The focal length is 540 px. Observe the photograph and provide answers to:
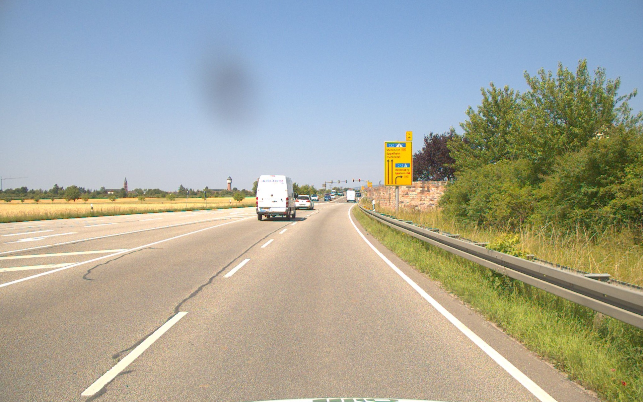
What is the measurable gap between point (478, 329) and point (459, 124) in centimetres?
2443

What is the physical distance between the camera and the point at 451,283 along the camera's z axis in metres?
9.50

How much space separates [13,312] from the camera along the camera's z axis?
7.04 meters

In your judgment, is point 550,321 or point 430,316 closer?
point 550,321

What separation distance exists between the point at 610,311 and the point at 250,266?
26.5 ft

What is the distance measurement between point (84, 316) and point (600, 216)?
1258 cm

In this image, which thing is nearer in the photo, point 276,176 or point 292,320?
point 292,320

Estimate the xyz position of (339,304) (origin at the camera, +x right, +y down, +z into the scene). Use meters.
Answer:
(0.17, 1.46, 7.74)

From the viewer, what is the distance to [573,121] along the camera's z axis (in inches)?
775

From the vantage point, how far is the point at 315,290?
8905 mm

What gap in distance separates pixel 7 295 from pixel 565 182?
12.9 metres

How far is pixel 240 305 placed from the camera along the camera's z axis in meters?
7.71

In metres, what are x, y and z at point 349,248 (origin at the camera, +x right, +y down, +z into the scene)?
(0.70, 1.45, 16.36)

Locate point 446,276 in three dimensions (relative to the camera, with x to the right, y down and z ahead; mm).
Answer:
(2200, 1378, 9928)

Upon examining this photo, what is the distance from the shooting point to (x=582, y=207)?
47.0 feet

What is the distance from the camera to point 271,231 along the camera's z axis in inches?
921

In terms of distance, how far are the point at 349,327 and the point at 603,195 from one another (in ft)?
35.4

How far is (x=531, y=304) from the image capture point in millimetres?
6889

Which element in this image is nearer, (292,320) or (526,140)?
(292,320)

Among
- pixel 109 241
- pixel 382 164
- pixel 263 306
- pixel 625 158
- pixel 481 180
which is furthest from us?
pixel 382 164

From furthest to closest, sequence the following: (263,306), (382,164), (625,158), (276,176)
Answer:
(382,164)
(276,176)
(625,158)
(263,306)

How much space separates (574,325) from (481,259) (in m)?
3.17

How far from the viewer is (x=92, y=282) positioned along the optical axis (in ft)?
31.0
